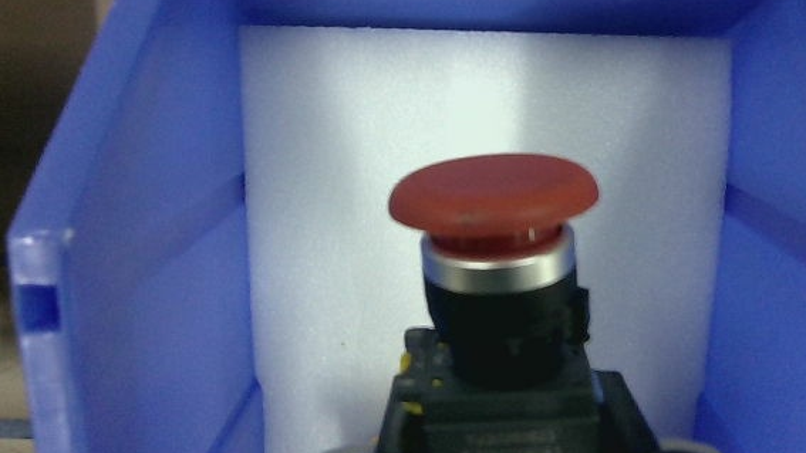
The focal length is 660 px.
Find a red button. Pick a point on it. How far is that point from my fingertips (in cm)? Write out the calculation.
Where the fingertips would meet: pixel (506, 412), depth ≈ 16.0 cm
Red button: pixel (498, 203), depth ≈ 12.6 cm
Ahead = object depth - fingertip depth = 12.6 - 16.0 = -3.4 cm
Right of the fingertips ≈ -0.4 cm
Down from the fingertips ≈ -5.2 cm
Total distance = √(ahead² + right² + down²) = √((-3.4)² + (-0.4)² + (-5.2)²) = 6.2 cm
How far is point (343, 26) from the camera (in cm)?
23.2
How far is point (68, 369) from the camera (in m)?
0.136
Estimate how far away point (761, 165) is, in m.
0.215
